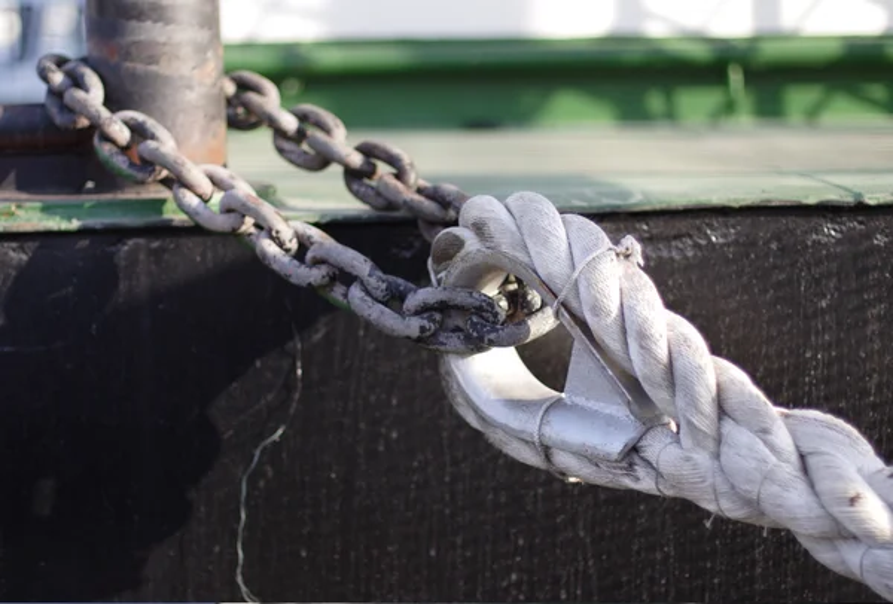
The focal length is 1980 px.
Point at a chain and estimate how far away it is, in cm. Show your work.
Location: (301, 238)
Opposite edges: (37, 64), (538, 332)
Size in the image = sqrt((538 - 37)**2 + (332 - 64)**2) = 568 px
Real size ~ 48.0 cm
Depth = focal length * real size / size in the image = 1980 * 48.0 / 568 = 167.3 cm
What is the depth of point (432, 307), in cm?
154.9
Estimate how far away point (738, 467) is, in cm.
135.1
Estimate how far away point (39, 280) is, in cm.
172.1
